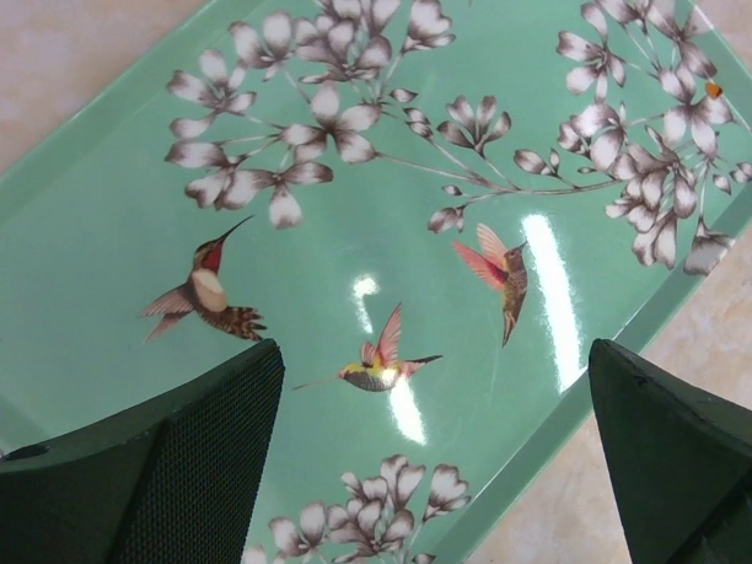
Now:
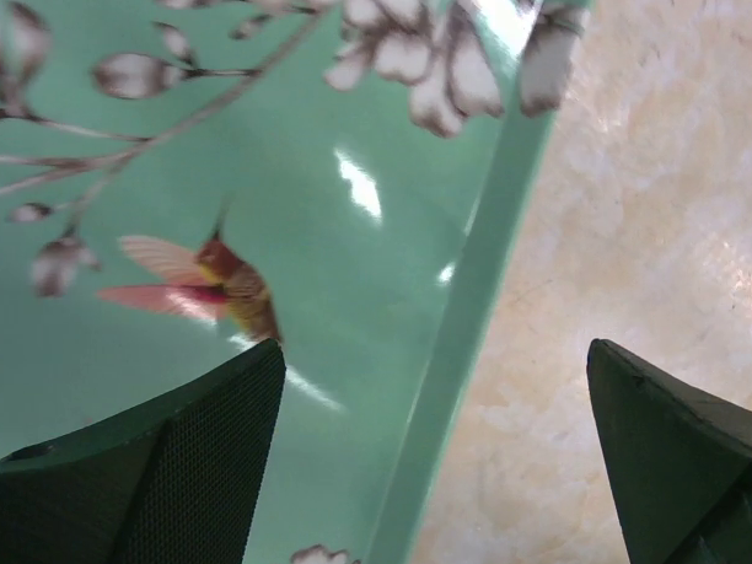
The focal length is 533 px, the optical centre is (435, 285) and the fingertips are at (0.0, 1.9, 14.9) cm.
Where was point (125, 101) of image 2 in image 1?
[521, 169]
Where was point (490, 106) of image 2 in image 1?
[668, 262]
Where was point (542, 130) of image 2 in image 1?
[692, 285]
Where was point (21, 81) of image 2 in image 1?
[486, 139]
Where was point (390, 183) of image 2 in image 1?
[605, 272]
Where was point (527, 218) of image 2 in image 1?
[661, 332]
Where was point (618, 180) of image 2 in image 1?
[712, 337]
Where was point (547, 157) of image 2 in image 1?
[686, 303]
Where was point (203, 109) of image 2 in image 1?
[548, 191]
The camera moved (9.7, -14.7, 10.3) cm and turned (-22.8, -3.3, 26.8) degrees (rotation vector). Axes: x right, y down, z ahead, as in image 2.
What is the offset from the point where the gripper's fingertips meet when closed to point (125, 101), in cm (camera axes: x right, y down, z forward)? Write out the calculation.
Match in image 1: (521, 169)
Lens distortion: small
With the camera's turn undone = (521, 169) rotated by (22.8, 3.3, -26.8) degrees = (441, -126)
Disparity in x = 441 − 125 = 316 px
Pixels from centre = 441 − 435 = 6 px
Depth = (focal length × move right − pixels from centre × move ahead) / disparity = (533 × 9.7 − 6 × 10.3) / 316 = (5170.1 − 61.8) / 316 = 5108.3 / 316 = 16.2 cm
Right of the camera = (x − centre x) × depth / focal length = (125 − 435) × 16.2 / 533 = -9.4 cm
Down from the camera = (y − centre y) × depth / focal length = (101 − 285) × 16.2 / 533 = -5.6 cm
From the fingertips = (right, down, depth) − fingertips = (-9.4, -5.6, 16.2) − (0.0, 1.9, 14.9) = (-9.4, -7.5, 1.3) cm
Between the fingers? no
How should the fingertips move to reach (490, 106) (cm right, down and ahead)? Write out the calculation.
Match in image 1: (668, 262)
Lens distortion: small
With the camera's turn undone = (668, 262) rotated by (22.8, 3.3, -26.8) degrees = (647, -100)
Disparity in y = -100 − 106 = -206 px
Pixels from centre = -100 − 285 = -385 px
Depth = (focal length × move down − pixels from centre × move ahead) / disparity = (533 × (-14.7) − (-385) × 10.3) / (-206) = (-7835.1 − (-3965.5)) / (-206) = -3869.6 / (-206) = 18.8 cm
Right of the camera = (x − centre x) × depth / focal length = (490 − 435) × 18.8 / 533 = 1.9 cm
Down from the camera = (y − centre y) × depth / focal length = (106 − 285) × 18.8 / 533 = -6.3 cm
From the fingertips = (right, down, depth) − fingertips = (1.9, -6.3, 18.8) − (0.0, 1.9, 14.9) = (1.9, -8.2, 3.9) cm
Between the fingers? no
